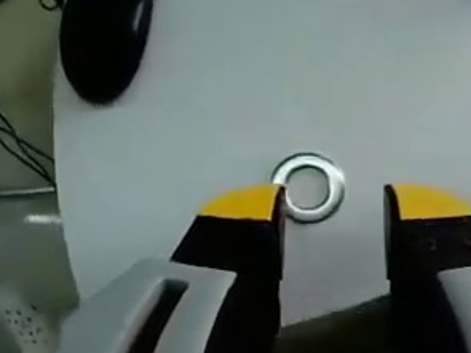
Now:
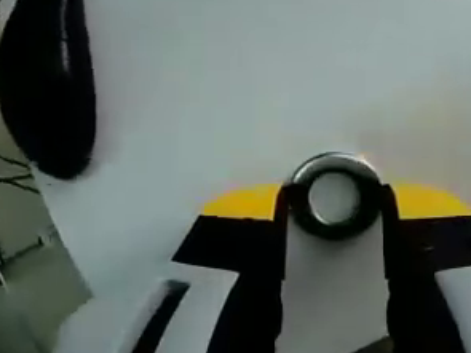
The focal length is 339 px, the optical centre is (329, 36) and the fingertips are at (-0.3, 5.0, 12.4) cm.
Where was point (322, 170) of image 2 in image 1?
[300, 165]
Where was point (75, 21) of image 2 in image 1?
out of view
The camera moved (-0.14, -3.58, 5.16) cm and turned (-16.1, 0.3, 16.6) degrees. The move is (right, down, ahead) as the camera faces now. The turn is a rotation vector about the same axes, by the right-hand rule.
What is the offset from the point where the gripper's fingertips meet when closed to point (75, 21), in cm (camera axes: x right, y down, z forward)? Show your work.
In image 1: out of view, so can't triangulate
Depth ≈ 13.1 cm
Right of the camera ≈ -12.4 cm
Down from the camera ≈ -0.7 cm
Offset = (right, down, depth) − fingertips = (-12.4, -0.7, 13.1) − (-0.3, 5.0, 12.4) = (-12.1, -5.7, 0.7) cm
Would closing now pinch that exact spot? no
